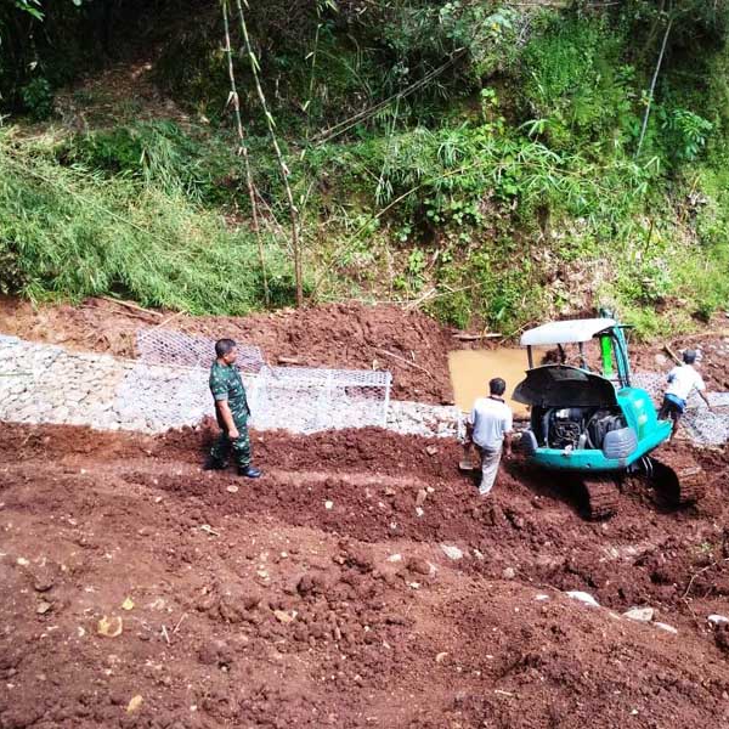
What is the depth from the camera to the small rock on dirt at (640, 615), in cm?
551.6
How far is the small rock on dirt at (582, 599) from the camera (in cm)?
566.0
